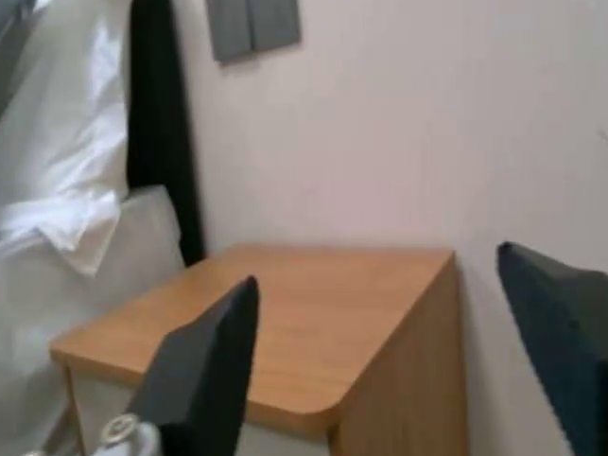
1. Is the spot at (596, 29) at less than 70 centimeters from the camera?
Yes.
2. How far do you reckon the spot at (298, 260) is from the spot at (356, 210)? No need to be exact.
They're about 0.10 meters apart.
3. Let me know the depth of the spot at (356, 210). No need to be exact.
The camera is 0.69 meters from the spot at (356, 210).
